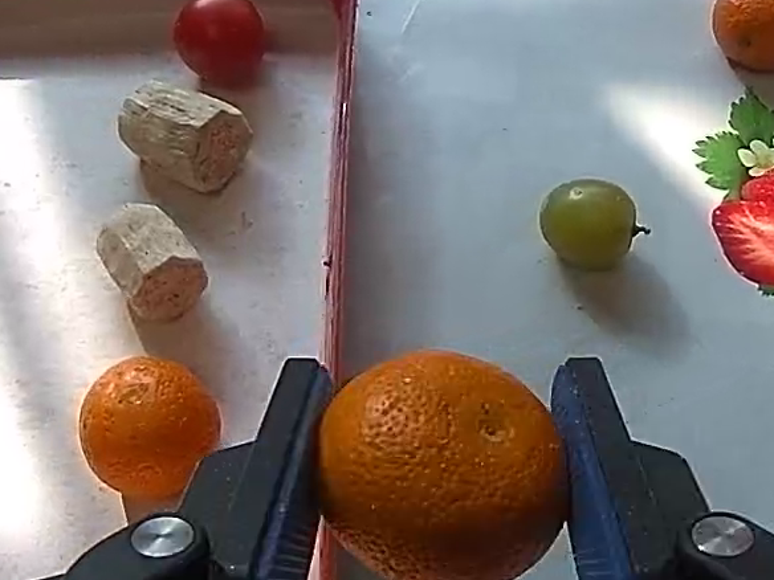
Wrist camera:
is the green fruit @ (586, 219) thinner than 1.5 centimetres across
Answer yes or no. no
Determine the distance from the red-rimmed tray @ (12, 315) to the green fruit @ (586, 219). (in centimetres) Leave out the unit. 17.0
